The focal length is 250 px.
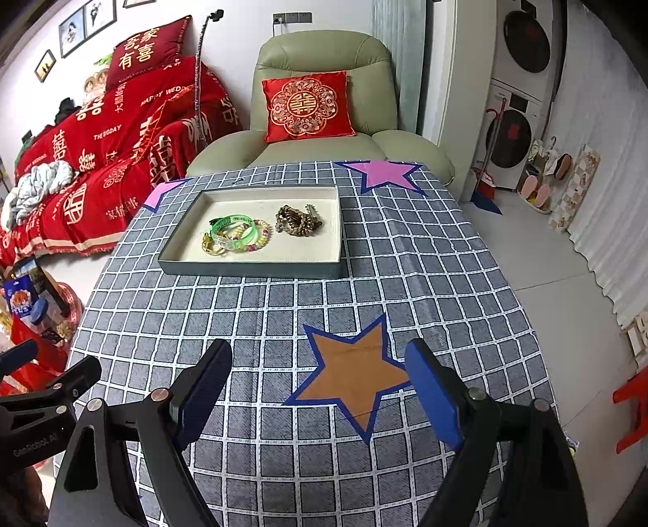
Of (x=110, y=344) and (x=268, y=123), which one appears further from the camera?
(x=268, y=123)

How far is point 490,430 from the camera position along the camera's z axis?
0.053 m

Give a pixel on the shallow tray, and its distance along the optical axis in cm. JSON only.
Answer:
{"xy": [250, 267], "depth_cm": 34.6}

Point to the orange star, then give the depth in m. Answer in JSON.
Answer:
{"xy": [353, 377], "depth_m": 0.265}

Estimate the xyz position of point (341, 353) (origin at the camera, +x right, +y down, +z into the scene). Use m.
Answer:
(0.021, 0.106, 0.285)

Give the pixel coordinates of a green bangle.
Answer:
[236, 230]

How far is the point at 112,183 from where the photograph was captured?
910 mm

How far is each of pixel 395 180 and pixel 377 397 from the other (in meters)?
0.486

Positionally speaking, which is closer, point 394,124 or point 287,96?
point 287,96

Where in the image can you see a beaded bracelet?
(262, 237)

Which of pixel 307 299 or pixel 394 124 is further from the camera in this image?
pixel 394 124

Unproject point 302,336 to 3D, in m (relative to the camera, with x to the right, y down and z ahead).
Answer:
(-0.026, 0.089, 0.301)

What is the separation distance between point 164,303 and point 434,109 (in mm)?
1427

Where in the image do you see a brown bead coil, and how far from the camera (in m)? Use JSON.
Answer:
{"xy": [297, 220], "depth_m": 0.431}

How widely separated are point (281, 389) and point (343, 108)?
1167 millimetres

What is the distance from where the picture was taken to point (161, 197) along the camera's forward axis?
0.547 m

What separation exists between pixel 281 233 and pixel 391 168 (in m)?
0.369

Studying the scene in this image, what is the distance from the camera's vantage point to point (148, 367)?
25.8 centimetres

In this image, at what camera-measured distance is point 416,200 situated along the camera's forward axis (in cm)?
51.4

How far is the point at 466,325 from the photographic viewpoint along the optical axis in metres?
0.305

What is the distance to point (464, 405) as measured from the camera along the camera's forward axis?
0.215 ft

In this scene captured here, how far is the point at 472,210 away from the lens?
148.2 centimetres
